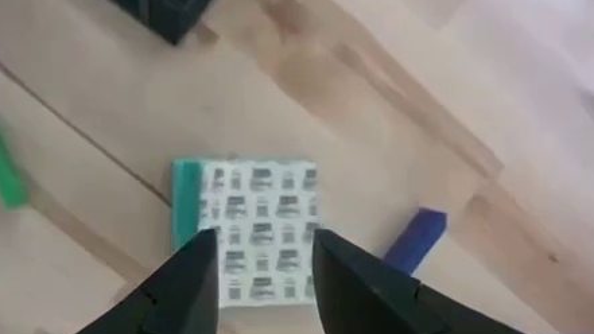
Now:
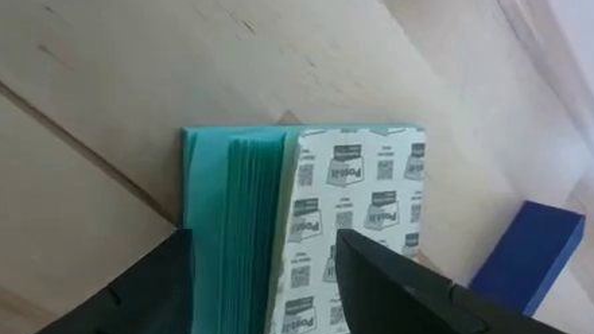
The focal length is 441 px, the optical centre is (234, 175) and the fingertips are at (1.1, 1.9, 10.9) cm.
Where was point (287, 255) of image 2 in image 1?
[225, 225]
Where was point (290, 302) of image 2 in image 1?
[229, 252]
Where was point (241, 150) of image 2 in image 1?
[196, 170]
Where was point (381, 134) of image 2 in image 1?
[284, 163]
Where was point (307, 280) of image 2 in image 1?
[239, 241]
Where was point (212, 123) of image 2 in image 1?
[191, 157]
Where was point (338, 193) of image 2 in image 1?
[257, 195]
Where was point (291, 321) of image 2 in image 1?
[230, 263]
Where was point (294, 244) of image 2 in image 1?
[229, 220]
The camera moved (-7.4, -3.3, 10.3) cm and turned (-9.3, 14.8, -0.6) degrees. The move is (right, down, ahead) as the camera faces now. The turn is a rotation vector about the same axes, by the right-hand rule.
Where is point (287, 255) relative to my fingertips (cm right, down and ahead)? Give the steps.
Match in image 1: (225, 225)
Lens distortion: small
With the camera's turn undone = (225, 225) rotated by (9.3, -14.8, 0.6) degrees = (108, 153)
Shift in x = 108 − 287 = -179 px
Pixels from centre = 108 − 234 = -126 px
Depth = (focal length × move right − pixels from centre × move ahead) ÷ shift = (441 × (-7.4) − (-126) × 10.3) ÷ (-179) = (-3263.4 − (-1297.8)) ÷ (-179) = -1965.6 ÷ (-179) = 11.0 cm
Right of the camera = (x − centre x) × depth ÷ focal length = (287 − 234) × 11.0 ÷ 441 = 1.3 cm
Down from the camera = (y − centre y) × depth ÷ focal length = (255 − 175) × 11.0 ÷ 441 = 2.0 cm
From the fingertips = (right, down, depth) − fingertips = (1.3, 2.0, 11.0) − (1.1, 1.9, 10.9) = (0.2, 0.1, 0.1) cm
Between the fingers? yes
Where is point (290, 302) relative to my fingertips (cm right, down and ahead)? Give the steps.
Match in image 1: (229, 252)
Lens distortion: small
With the camera's turn undone = (229, 252) rotated by (9.3, -14.8, 0.6) degrees = (112, 180)
Shift in x = 112 − 290 = -178 px
Pixels from centre = 112 − 234 = -122 px
Depth = (focal length × move right − pixels from centre × move ahead) ÷ shift = (441 × (-7.4) − (-122) × 10.3) ÷ (-178) = (-3263.4 − (-1256.6)) ÷ (-178) = -2006.8 ÷ (-178) = 11.3 cm
Right of the camera = (x − centre x) × depth ÷ focal length = (290 − 234) × 11.3 ÷ 441 = 1.4 cm
Down from the camera = (y − centre y) × depth ÷ focal length = (302 − 175) × 11.3 ÷ 441 = 3.3 cm
From the fingertips = (right, down, depth) − fingertips = (1.4, 3.3, 11.3) − (1.1, 1.9, 10.9) = (0.3, 1.4, 0.4) cm
Between the fingers? maybe
